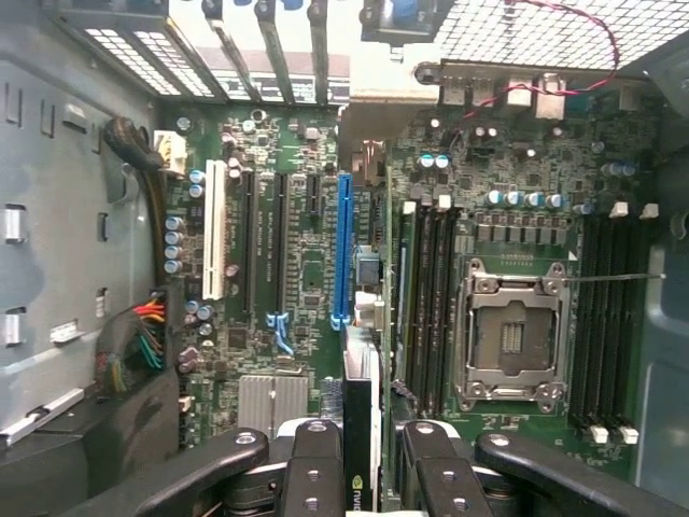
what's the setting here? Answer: It's the inside of an opened desktop or workstation computer case, with green circuit boards in view.
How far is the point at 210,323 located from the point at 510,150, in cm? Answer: ~22.7 cm
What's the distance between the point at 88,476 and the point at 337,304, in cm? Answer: ~15.6 cm
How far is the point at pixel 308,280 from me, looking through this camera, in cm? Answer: ~27.7 cm
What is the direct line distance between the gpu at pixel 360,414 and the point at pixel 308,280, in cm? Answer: ~16.1 cm
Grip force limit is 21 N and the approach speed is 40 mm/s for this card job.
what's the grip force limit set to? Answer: 21 N
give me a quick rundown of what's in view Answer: An open computer case is seen from above, with green circuit boards carrying expansion slots, memory slots on both sides of a CPU socket, and many capacitors. Black gripper fingers come in from the bottom on both sides of a card with an nvidia logo. Bundles of coloured wires run along the left side, and a red wire loops across the top right.
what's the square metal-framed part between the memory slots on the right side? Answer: a CPU socket
